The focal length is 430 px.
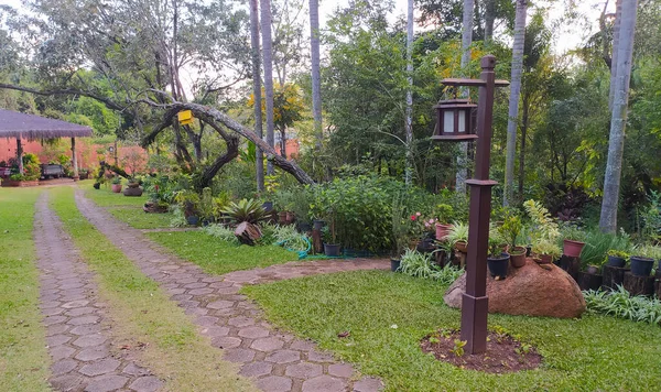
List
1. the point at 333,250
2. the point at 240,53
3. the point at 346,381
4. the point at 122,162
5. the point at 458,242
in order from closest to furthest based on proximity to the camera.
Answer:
the point at 346,381
the point at 458,242
the point at 333,250
the point at 240,53
the point at 122,162

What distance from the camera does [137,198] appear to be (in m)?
13.6

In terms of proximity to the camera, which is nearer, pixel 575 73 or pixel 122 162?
pixel 575 73

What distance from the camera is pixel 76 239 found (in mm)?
7062

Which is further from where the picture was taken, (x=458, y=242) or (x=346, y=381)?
(x=458, y=242)

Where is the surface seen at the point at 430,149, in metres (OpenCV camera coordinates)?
(1.72, -0.81, 7.51)

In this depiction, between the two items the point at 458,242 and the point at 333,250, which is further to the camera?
the point at 333,250

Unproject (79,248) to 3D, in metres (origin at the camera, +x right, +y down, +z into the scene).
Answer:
(-3.67, 0.77, 6.37)

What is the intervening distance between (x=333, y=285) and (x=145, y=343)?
1897 mm

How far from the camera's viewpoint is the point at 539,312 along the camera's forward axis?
356cm

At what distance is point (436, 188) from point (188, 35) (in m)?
7.06

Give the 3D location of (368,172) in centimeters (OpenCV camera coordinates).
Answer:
(66, -41, 750)

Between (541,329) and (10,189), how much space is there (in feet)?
59.5

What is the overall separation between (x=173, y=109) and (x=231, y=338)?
7730 mm

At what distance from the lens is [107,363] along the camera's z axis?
8.95ft

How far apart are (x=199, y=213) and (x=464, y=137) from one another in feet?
21.9

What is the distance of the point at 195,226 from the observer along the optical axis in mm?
8414

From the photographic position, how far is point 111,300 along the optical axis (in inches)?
158

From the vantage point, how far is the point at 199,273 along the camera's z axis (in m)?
4.96

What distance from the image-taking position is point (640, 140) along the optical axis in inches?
296

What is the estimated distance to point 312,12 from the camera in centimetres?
926

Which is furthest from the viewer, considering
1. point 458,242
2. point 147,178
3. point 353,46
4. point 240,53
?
point 147,178

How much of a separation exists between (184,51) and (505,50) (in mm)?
7528
